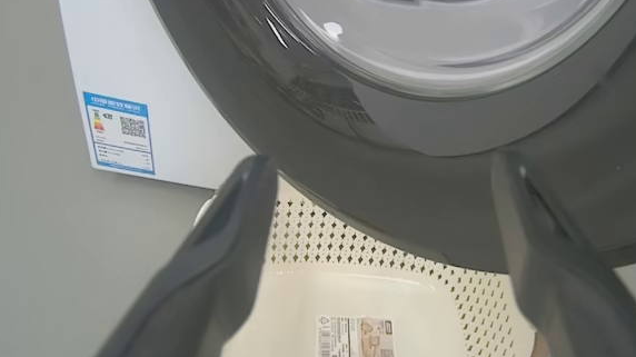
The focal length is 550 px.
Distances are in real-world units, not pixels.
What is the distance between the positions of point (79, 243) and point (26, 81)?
0.952 ft

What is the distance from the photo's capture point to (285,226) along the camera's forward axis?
58.4 cm

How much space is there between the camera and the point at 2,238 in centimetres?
61.5

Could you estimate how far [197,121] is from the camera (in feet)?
1.89

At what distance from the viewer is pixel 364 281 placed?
60.5 cm

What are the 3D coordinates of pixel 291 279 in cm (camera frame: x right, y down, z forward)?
(-2.5, 10.3, 60.2)

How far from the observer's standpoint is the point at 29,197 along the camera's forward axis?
0.65 metres

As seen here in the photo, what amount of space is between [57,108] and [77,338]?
0.33 m

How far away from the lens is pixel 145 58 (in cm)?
52.7

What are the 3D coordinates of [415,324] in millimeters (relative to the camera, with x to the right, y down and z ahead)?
(99, 145, 577)

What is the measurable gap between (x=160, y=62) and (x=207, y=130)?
0.293 ft

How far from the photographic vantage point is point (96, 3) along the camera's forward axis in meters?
0.49

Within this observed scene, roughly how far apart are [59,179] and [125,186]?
0.07 m

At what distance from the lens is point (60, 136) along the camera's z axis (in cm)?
71.5

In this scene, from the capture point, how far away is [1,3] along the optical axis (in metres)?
0.89

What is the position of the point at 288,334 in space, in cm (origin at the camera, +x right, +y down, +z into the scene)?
(-2.6, 14.6, 56.3)
